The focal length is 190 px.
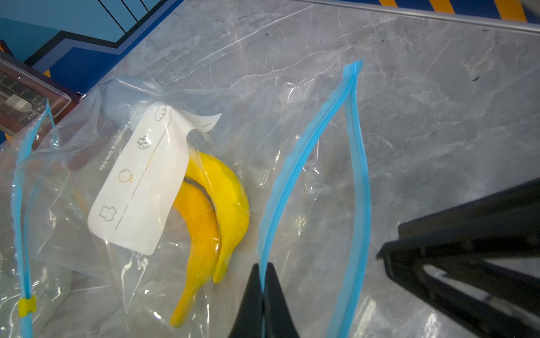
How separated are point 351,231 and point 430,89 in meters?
0.177

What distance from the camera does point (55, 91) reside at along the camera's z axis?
0.841 ft

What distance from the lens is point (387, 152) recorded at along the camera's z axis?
19.6 centimetres

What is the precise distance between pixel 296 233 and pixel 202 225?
92 mm

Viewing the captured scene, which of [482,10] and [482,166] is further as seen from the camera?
[482,10]

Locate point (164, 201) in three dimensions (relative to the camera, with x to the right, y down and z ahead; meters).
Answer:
(-0.086, 0.029, 0.163)

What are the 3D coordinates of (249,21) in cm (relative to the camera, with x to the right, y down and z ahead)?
(-2.7, -25.2, 35.3)

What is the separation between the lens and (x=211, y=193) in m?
0.182

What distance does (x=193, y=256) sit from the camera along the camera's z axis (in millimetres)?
179

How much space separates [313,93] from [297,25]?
0.144 meters

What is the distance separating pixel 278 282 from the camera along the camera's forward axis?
0.079 metres

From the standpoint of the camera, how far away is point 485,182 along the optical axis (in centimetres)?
16.5

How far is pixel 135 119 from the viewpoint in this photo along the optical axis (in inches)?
6.63

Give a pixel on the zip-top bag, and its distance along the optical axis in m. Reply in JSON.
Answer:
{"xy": [263, 117], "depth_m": 0.254}

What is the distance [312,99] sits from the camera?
24.6 centimetres

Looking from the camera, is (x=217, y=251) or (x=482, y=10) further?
(x=482, y=10)

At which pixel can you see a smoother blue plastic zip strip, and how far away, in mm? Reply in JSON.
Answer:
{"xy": [362, 178], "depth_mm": 187}

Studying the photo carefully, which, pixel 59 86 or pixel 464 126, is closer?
pixel 464 126

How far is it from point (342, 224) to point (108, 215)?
20.1 centimetres

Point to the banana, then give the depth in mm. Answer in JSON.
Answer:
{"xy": [226, 202], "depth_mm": 181}
